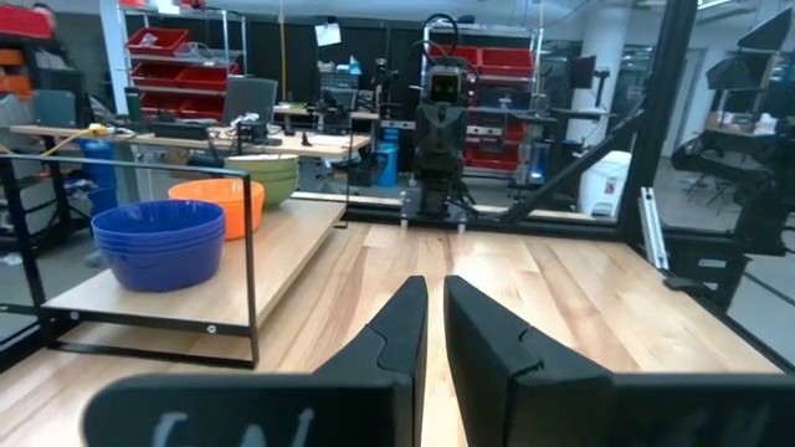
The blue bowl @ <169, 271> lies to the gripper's left.
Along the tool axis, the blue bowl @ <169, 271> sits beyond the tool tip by 0.255 m.
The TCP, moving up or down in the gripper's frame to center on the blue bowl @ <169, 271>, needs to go 0.116 m down.
